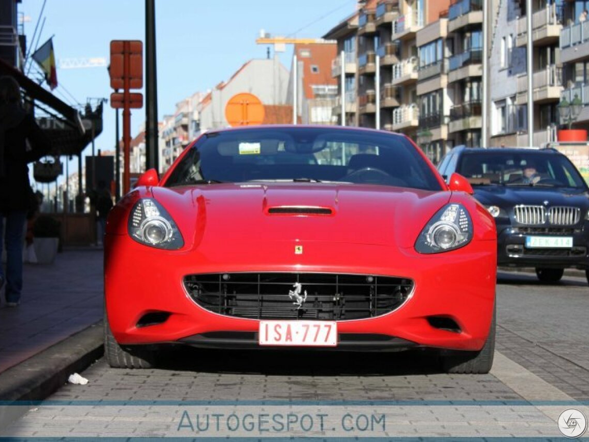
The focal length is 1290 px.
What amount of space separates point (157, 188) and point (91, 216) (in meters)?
32.7

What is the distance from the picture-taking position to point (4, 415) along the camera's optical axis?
5.35 meters

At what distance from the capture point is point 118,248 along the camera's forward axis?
675 centimetres

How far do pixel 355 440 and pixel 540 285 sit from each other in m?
12.0

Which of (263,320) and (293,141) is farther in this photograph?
(293,141)

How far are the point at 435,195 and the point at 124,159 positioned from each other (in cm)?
1047

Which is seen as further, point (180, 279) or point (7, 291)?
point (7, 291)

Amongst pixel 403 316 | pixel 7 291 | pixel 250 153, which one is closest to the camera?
pixel 403 316

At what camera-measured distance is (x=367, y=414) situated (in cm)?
564

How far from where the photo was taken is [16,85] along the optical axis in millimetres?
10787

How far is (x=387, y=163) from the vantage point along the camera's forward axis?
26.4 feet

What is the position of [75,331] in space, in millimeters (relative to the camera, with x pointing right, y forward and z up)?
(-1391, 8196, -706)

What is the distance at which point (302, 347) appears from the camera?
6.41 m

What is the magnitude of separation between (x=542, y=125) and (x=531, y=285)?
5181 cm

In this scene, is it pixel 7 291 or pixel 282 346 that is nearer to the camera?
pixel 282 346

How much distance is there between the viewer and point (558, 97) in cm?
6314

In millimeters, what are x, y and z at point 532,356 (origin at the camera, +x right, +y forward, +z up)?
(1474, 7964, -841)

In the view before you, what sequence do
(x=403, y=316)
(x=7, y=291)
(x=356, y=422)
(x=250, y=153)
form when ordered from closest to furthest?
(x=356, y=422) < (x=403, y=316) < (x=250, y=153) < (x=7, y=291)

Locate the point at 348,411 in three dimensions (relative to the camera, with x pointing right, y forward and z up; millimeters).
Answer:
(243, 5745, -849)

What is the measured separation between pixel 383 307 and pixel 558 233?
8999 millimetres

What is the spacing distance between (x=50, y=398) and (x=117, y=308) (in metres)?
0.71

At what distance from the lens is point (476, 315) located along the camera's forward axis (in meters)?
6.67

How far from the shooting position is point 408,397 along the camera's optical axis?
622cm
